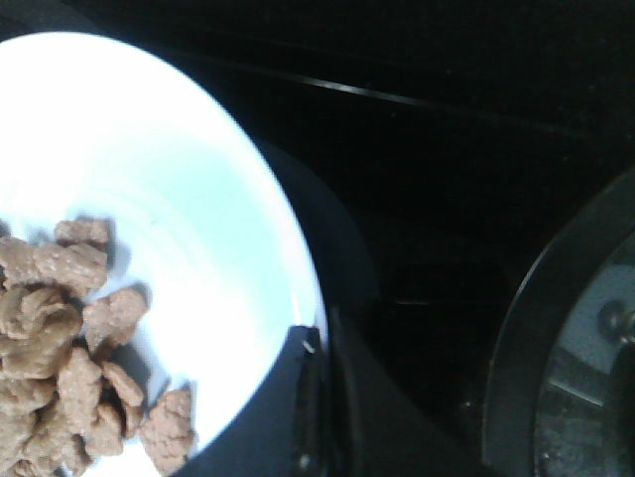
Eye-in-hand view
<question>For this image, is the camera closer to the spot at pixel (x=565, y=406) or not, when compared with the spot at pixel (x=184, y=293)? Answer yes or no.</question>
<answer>yes</answer>
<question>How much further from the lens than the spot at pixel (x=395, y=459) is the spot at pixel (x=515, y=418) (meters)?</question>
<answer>The spot at pixel (x=515, y=418) is farther from the camera than the spot at pixel (x=395, y=459) by 0.059 meters.</answer>
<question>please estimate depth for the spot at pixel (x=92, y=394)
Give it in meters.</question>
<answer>The z-distance from the camera to the spot at pixel (x=92, y=394) is 0.146 meters.</answer>
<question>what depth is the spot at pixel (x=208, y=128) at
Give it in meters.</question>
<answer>The spot at pixel (x=208, y=128) is at a depth of 0.127 meters.</answer>
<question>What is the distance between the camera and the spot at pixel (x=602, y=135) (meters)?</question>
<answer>From the lens, the spot at pixel (x=602, y=135) is about 0.142 meters away.</answer>
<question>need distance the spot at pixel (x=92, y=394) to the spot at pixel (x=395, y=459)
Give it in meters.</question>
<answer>Taking depth into account, the spot at pixel (x=92, y=394) and the spot at pixel (x=395, y=459) are 0.114 meters apart.</answer>
